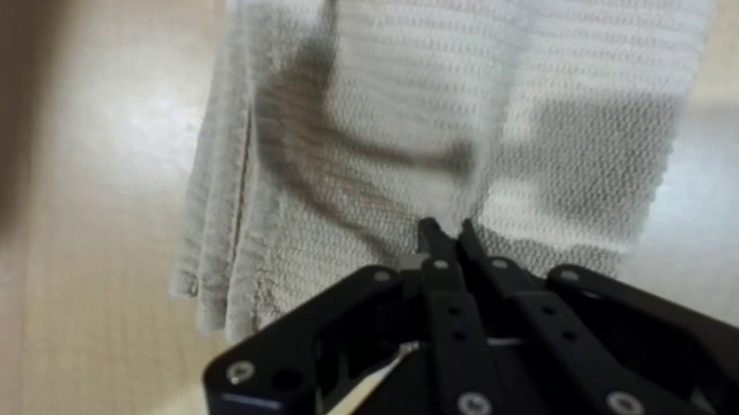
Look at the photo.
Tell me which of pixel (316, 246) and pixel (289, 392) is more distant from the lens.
pixel (316, 246)
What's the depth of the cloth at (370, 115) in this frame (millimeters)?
163 mm
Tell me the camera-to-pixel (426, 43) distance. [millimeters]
150 mm
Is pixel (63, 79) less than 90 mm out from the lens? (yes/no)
no
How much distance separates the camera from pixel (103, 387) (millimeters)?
200 mm
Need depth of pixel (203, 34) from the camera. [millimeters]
174 mm
